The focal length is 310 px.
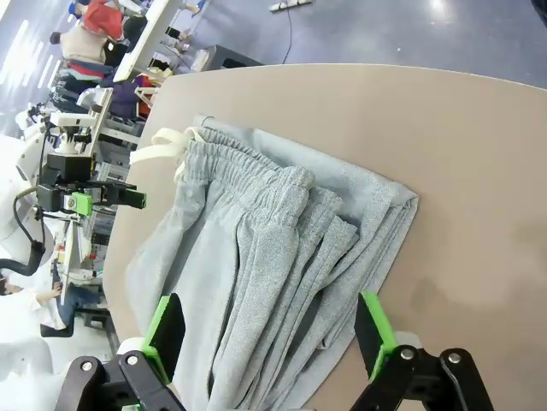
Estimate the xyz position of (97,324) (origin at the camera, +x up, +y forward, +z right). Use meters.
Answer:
(-1.363, 3.274, -2.197)

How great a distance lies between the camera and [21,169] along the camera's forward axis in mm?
348

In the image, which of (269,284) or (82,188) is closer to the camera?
(269,284)

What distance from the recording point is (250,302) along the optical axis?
224 mm

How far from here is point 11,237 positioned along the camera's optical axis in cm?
37.0

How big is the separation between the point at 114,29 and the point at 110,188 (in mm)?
3677

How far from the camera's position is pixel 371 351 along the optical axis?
0.103 meters

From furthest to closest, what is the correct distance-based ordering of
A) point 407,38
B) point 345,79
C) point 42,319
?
point 42,319 → point 407,38 → point 345,79

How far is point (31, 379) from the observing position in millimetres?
527

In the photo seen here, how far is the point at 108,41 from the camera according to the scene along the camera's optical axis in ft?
10.092

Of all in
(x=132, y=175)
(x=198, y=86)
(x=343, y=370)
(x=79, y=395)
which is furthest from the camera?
(x=132, y=175)

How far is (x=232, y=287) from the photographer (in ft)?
0.869

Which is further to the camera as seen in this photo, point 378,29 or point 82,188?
point 378,29

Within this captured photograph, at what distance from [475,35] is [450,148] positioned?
4.074ft

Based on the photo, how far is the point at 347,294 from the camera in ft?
0.698

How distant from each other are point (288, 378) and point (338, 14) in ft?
6.239

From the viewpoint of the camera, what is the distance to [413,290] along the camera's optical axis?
186 millimetres

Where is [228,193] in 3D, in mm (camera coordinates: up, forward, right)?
(21, 319, -46)

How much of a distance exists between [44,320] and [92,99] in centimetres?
217.5

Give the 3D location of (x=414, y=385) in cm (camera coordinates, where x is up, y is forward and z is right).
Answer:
(-5.5, 8.3, 4.5)

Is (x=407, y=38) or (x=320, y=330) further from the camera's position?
(x=407, y=38)

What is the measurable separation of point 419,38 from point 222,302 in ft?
4.630

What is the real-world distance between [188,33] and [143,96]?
1971 mm
